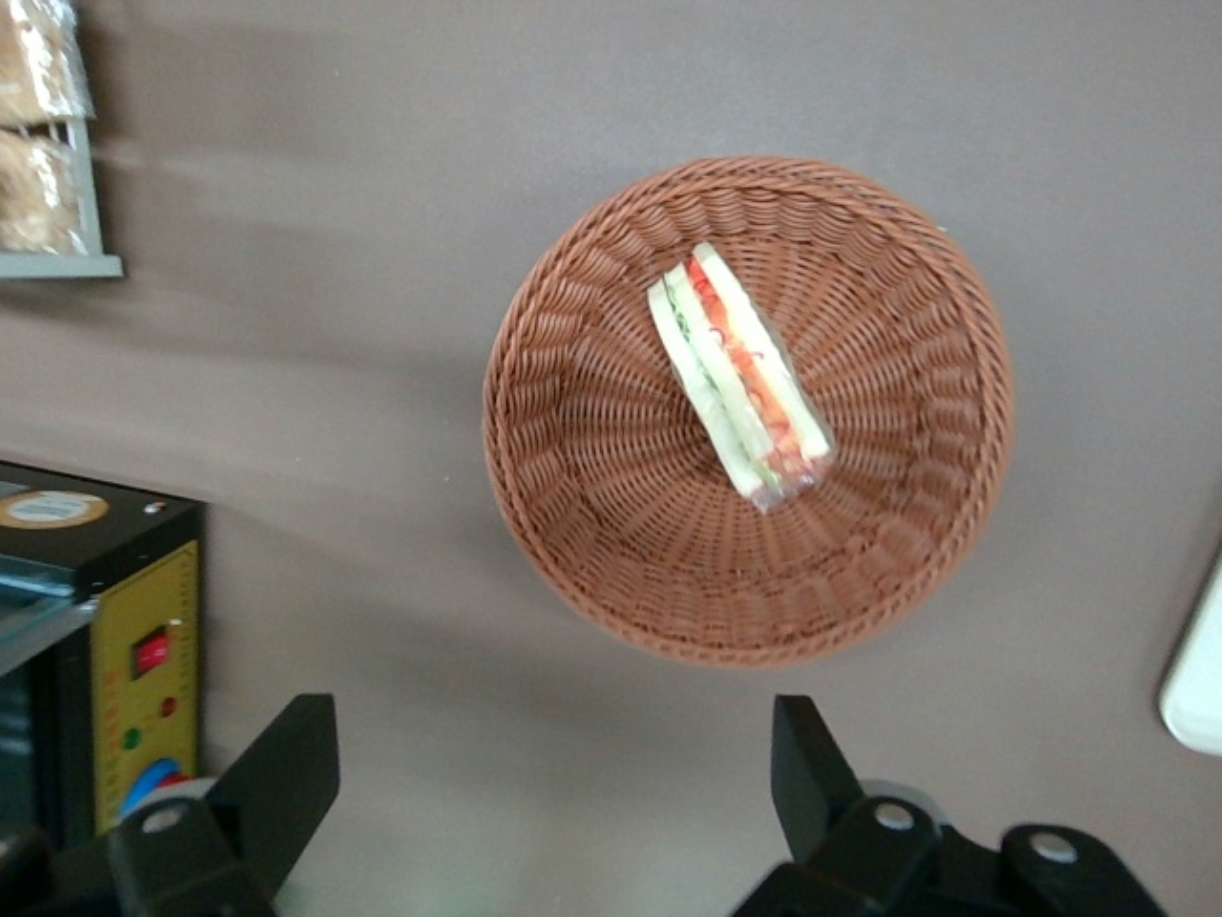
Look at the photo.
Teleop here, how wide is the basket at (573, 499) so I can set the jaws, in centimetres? 29.2 centimetres.
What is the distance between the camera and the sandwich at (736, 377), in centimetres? 36.4 centimetres.
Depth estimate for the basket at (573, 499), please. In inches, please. 18.8 inches.
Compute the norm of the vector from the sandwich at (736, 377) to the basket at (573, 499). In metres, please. 0.157 metres.
